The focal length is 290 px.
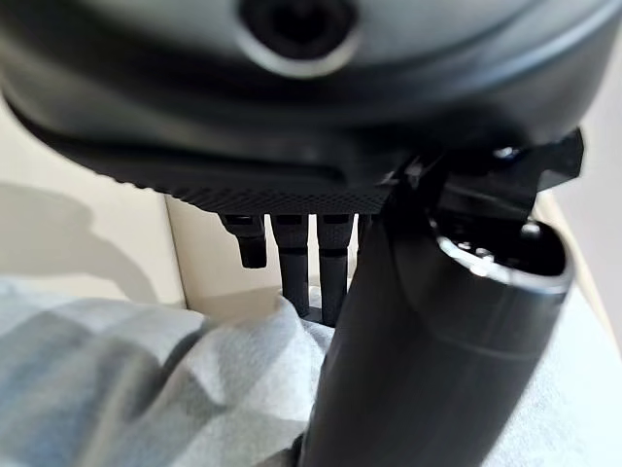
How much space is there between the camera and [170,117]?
52 mm

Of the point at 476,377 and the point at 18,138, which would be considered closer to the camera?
the point at 476,377

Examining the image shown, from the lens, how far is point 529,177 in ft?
0.213

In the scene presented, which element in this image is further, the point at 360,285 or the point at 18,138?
the point at 18,138

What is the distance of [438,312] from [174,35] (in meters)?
0.069

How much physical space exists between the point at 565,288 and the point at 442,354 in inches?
1.10

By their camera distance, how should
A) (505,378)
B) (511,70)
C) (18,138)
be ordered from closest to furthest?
(511,70), (505,378), (18,138)

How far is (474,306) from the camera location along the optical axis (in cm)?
6.1

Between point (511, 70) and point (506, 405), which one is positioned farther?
point (506, 405)

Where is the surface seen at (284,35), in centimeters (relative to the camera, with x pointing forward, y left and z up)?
(4.3, 0.6, 3.1)

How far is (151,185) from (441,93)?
64mm

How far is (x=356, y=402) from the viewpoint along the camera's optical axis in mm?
80

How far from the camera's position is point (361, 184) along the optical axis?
0.071m

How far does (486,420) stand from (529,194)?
56 millimetres

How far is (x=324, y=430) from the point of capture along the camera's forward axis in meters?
0.093

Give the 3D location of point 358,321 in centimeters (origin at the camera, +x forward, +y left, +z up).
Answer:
(8.1, -0.9, -2.1)

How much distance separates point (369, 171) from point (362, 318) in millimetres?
39

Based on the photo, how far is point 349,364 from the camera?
8.3 centimetres

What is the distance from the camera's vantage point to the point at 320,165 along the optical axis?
2.48 inches

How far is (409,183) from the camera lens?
0.071 m

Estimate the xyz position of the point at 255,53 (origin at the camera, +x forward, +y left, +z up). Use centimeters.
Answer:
(4.4, 1.1, 2.9)

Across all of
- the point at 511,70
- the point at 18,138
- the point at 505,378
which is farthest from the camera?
the point at 18,138

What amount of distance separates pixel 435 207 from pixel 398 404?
4.8cm
